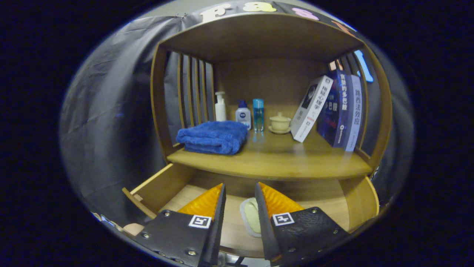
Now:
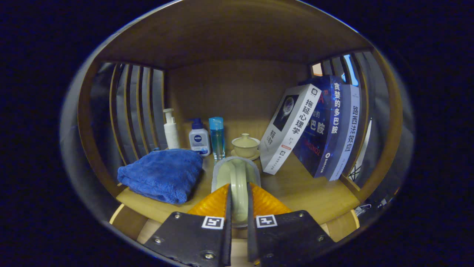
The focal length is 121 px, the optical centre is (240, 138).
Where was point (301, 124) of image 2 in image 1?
[320, 103]
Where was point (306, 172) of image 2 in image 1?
[327, 143]
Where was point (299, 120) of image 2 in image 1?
[318, 100]
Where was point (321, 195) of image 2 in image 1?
[338, 157]
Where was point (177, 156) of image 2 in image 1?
[229, 123]
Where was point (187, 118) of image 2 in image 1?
[232, 101]
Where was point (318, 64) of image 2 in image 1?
[333, 62]
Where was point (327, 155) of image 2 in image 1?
[341, 127]
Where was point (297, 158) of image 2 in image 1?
[319, 134]
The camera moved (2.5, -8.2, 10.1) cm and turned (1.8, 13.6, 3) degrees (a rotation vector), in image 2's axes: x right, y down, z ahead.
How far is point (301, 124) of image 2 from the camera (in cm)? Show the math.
Same point in image 1: (320, 103)
Lens distortion: too large to triangulate
Depth by eye ≈ 22.1 cm
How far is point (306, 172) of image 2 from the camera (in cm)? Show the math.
Same point in image 1: (327, 143)
Lens distortion: too large to triangulate
Depth by eye ≈ 26.5 cm
